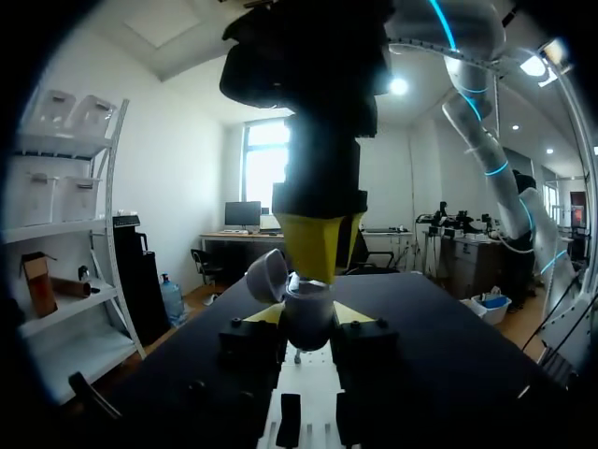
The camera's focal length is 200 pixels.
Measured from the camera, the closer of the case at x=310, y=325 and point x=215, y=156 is the case at x=310, y=325.
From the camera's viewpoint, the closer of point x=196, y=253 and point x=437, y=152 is point x=196, y=253.
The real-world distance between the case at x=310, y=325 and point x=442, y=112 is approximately three hundred one centimetres.
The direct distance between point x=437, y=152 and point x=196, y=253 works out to three hundred ten centimetres.
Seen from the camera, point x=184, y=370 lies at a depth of twenty centimetres.
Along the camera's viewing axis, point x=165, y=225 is one hundred sixty-nine centimetres out.
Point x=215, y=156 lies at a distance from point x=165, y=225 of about one hundred thirty-one centimetres.
